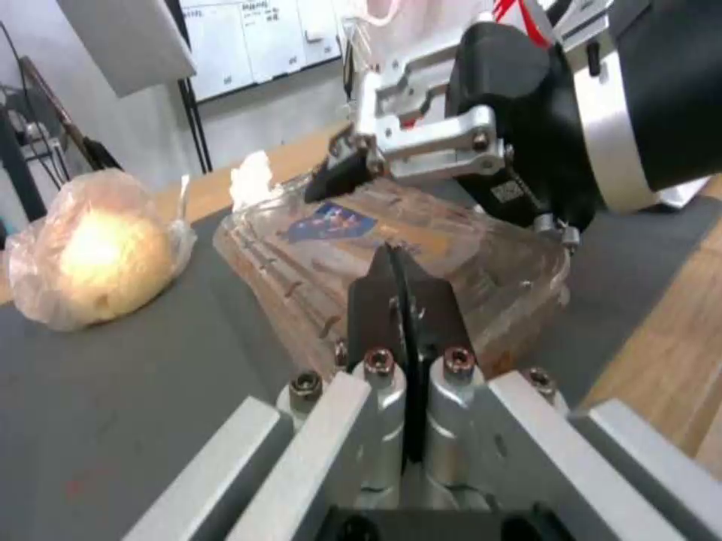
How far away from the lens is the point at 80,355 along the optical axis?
0.723 feet

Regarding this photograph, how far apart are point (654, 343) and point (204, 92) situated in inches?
108.31

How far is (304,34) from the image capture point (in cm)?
279.4

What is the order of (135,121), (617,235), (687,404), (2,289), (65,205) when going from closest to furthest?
(687,404) < (617,235) < (65,205) < (2,289) < (135,121)

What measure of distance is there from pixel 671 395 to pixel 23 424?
0.28 m

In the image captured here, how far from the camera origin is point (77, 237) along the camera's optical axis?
235mm

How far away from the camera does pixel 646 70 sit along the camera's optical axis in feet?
0.30

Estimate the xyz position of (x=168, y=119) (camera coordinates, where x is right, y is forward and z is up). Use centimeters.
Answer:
(-131.1, 246.5, 76.8)

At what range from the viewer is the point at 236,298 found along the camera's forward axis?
0.793 ft

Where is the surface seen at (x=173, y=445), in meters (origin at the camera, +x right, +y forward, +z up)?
(-0.079, 0.151, -0.055)

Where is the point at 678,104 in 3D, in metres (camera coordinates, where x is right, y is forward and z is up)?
(0.078, 0.089, 0.030)

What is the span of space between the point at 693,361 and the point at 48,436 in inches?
10.51

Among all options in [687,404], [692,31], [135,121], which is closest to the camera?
[692,31]

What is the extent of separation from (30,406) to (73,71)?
264.0 centimetres

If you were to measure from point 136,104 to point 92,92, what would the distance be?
230 mm

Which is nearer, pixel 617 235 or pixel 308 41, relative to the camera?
pixel 617 235

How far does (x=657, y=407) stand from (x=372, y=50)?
23.2 centimetres

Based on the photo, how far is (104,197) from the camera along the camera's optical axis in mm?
256

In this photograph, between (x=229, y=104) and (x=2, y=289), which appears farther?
(x=229, y=104)

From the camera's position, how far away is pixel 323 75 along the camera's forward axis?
308.8cm

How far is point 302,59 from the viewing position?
280.7 cm

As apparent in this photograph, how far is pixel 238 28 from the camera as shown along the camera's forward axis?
2.52 m

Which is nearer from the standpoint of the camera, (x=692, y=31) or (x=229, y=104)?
(x=692, y=31)
